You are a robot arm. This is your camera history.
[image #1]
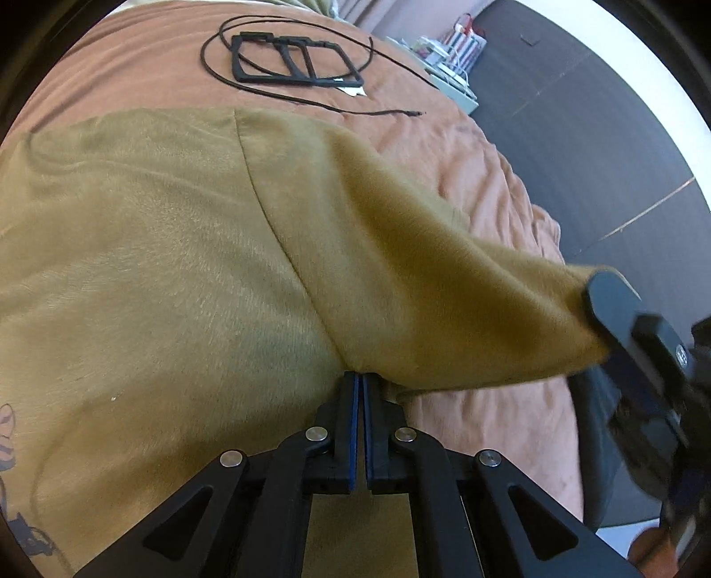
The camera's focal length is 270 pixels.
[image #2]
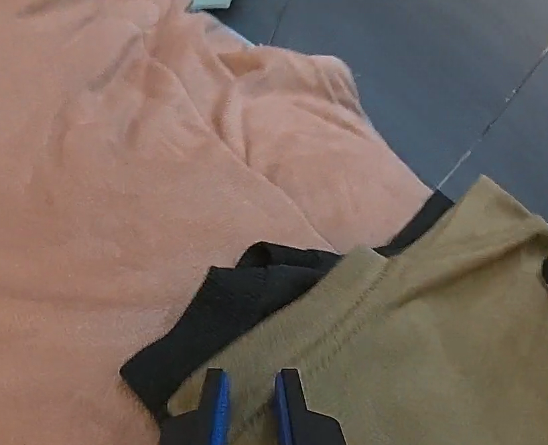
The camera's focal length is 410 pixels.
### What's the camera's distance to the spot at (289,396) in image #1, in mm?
96

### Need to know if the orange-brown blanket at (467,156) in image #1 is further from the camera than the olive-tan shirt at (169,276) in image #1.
Yes.

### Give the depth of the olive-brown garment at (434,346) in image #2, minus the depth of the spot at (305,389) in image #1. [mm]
59

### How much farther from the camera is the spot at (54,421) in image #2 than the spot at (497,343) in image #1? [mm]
32

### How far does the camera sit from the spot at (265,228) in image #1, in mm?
113

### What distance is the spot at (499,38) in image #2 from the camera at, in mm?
817

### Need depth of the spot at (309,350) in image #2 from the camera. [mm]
135

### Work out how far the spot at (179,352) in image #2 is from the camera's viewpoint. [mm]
137

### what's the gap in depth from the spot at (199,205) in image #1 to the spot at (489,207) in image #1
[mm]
153

